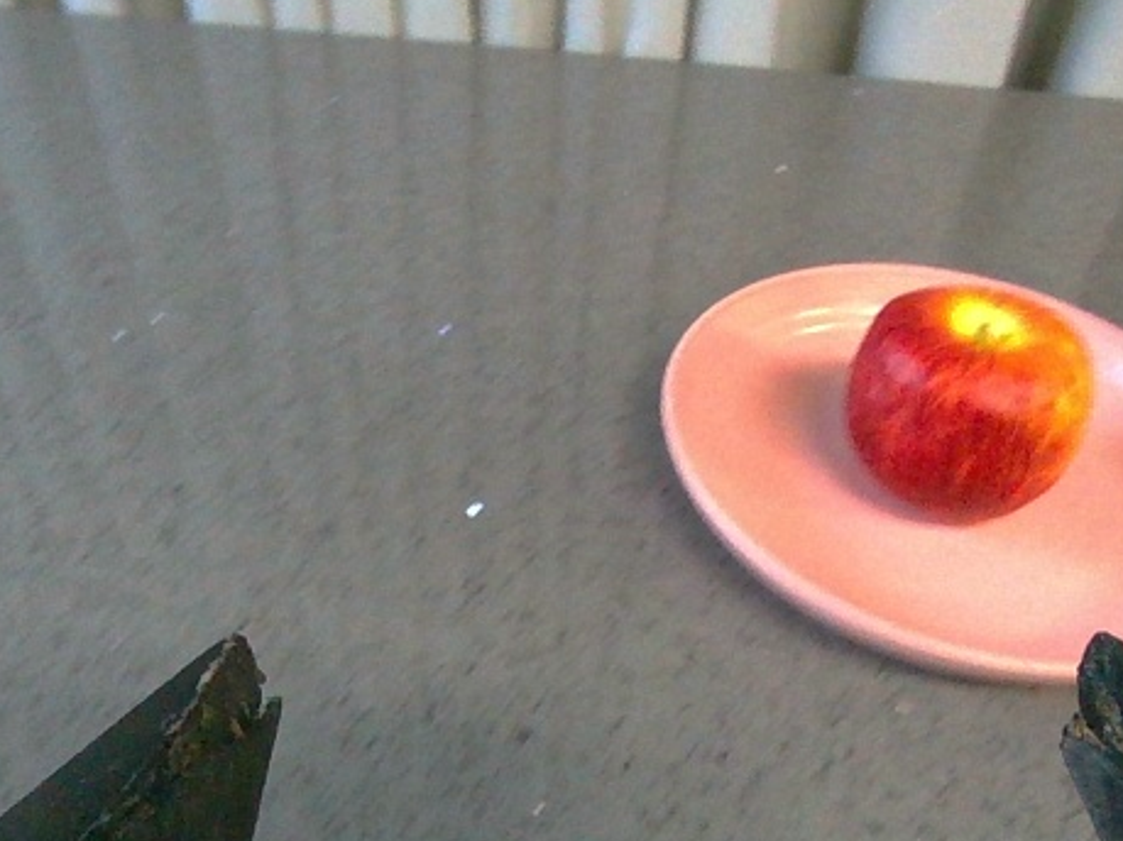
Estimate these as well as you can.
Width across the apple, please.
My estimate is 68 millimeters.
